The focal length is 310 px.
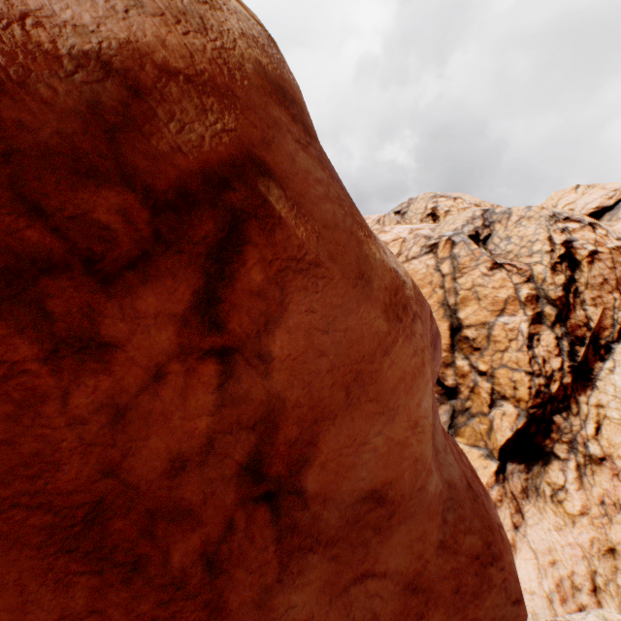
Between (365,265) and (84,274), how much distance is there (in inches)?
98.9

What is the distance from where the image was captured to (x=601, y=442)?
58.7 ft

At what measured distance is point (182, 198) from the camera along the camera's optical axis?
89.8 inches

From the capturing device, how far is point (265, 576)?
9.14 feet

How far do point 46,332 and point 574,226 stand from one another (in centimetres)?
2792

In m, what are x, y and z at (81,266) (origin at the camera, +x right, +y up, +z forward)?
(-1.52, 0.29, 2.05)

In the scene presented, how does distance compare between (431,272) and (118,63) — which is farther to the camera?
(431,272)

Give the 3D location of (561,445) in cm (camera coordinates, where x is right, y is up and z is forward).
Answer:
(1481, -799, 1833)

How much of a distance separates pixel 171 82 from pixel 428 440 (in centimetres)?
465

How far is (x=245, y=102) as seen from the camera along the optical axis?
8.68 ft

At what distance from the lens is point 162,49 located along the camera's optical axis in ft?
7.34

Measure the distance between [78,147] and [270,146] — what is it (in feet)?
4.69

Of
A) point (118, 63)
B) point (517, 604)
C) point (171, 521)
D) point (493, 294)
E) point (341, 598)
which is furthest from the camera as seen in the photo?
point (493, 294)

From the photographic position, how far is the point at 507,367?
63.6ft

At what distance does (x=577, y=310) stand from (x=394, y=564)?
23048 millimetres

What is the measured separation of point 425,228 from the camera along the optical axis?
26.4m

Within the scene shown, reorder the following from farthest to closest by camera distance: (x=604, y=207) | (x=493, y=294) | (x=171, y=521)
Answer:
(x=604, y=207) > (x=493, y=294) > (x=171, y=521)

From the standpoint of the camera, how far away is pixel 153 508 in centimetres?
241

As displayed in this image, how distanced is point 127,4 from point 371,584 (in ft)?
18.8

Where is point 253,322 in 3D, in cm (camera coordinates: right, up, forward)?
(-48, -10, 263)

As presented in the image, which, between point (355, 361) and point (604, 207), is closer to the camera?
point (355, 361)

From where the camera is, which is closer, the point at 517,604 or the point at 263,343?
the point at 263,343

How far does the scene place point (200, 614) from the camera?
8.05 feet
